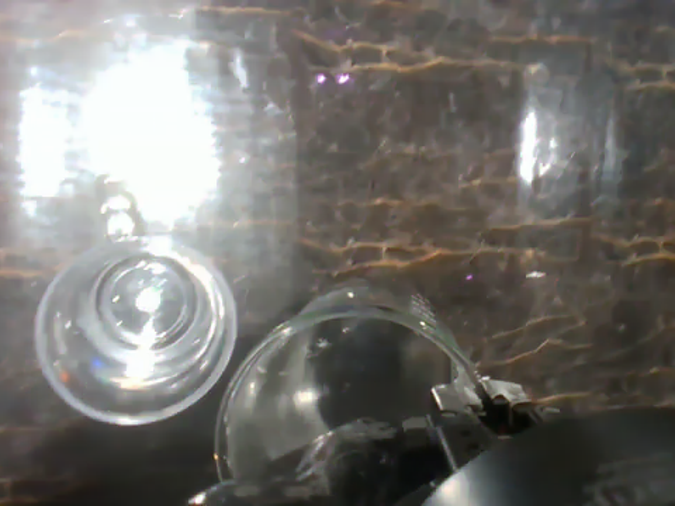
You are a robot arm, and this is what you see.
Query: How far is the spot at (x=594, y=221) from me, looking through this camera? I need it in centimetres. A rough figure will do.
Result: approx. 58 cm
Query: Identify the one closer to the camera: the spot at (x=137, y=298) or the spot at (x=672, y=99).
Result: the spot at (x=137, y=298)
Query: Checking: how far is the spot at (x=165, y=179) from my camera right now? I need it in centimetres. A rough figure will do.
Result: approx. 42 cm
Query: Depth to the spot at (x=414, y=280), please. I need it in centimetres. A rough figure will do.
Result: approx. 50 cm
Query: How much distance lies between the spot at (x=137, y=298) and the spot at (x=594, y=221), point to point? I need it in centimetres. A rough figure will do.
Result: approx. 40 cm
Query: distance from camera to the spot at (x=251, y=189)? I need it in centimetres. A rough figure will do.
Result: approx. 44 cm
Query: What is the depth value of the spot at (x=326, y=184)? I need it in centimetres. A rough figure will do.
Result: approx. 47 cm
